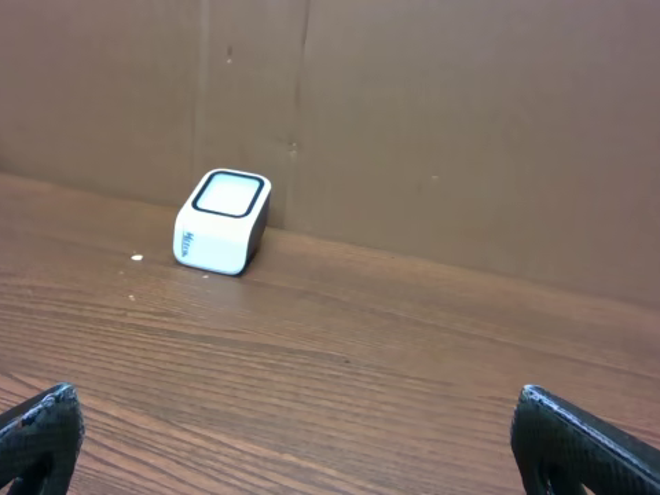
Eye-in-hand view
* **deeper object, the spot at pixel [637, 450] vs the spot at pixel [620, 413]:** The spot at pixel [620, 413]
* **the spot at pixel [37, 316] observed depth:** 388mm
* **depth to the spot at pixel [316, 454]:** 309mm
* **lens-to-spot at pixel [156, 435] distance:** 299mm
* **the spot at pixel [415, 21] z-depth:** 540mm
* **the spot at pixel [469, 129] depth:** 575mm
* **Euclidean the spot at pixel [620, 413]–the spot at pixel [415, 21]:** 461mm
